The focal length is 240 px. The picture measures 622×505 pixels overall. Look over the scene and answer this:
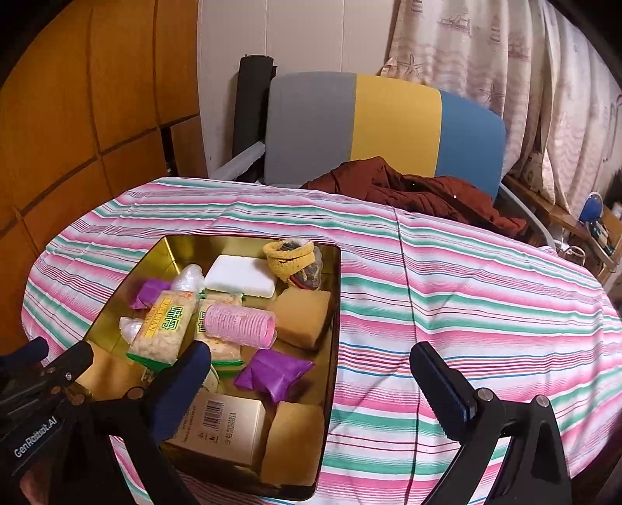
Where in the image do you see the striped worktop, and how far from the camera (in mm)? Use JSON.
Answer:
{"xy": [485, 310], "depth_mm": 280}

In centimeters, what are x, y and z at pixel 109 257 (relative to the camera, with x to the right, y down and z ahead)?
(-39.5, -2.9, 34.9)

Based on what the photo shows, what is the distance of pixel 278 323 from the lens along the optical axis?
0.770 feet

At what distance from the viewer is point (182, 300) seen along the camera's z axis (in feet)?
0.744

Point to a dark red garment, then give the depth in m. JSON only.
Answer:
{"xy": [408, 190], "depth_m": 0.602}

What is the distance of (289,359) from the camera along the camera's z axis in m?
0.203

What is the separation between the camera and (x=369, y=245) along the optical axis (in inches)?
14.76

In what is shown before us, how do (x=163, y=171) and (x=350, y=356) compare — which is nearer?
(x=350, y=356)

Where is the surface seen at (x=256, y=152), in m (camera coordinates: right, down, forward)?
(-0.213, -0.484, 0.864)

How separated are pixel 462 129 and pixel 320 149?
64.1 centimetres

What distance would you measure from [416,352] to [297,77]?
110.6 centimetres

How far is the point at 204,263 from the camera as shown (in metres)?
0.337

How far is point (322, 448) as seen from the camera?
12.5 cm

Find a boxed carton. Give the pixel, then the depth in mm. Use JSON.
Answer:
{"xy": [222, 427], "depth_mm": 128}

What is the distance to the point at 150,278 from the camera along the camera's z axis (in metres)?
0.292

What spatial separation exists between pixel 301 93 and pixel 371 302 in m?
0.943

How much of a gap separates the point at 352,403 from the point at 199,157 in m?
1.445

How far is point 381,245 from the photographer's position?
1.240 feet

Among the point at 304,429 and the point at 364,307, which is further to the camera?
the point at 364,307

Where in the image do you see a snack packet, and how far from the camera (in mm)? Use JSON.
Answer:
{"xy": [167, 331], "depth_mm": 191}

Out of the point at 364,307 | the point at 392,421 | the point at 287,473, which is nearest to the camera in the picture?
the point at 287,473
